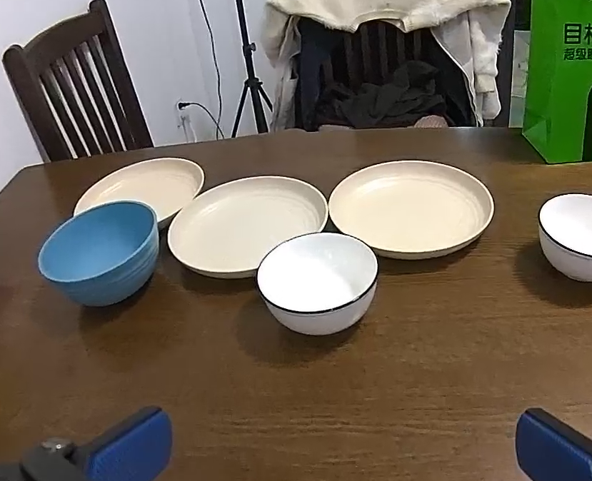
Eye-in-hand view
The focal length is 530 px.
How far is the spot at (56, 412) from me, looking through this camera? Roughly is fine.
0.47 m
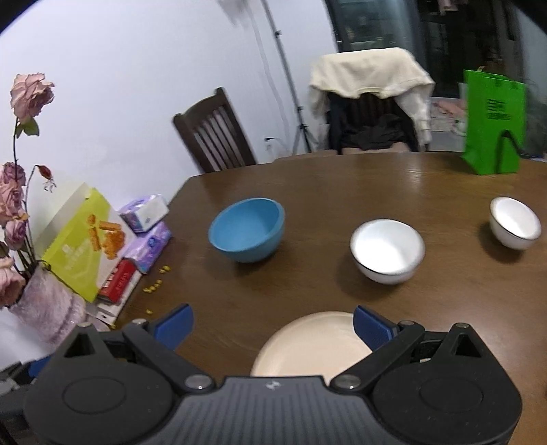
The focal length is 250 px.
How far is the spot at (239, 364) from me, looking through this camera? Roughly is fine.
0.37 m
